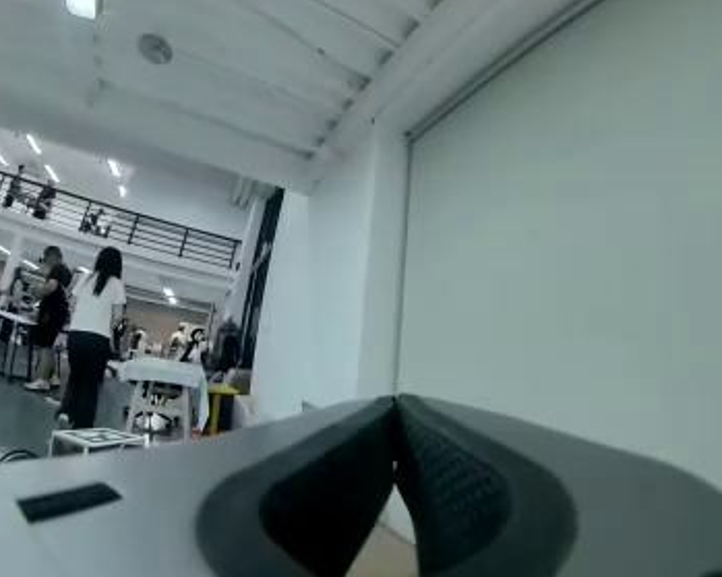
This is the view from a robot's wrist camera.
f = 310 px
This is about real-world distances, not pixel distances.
The distance from the spot at pixel 468,199 to the spot at pixel 195,36 is 2.01 metres.
Weighing the spot at pixel 350,356 against the spot at pixel 338,267 for camera distance, the nearer is the spot at pixel 350,356.
In camera coordinates, the spot at pixel 344,228 has a depth of 1.93 metres.
The range from the camera to the spot at pixel 472,5 is 1.03 metres.
Looking through the camera, the spot at pixel 195,36 is about 1.53 metres away.
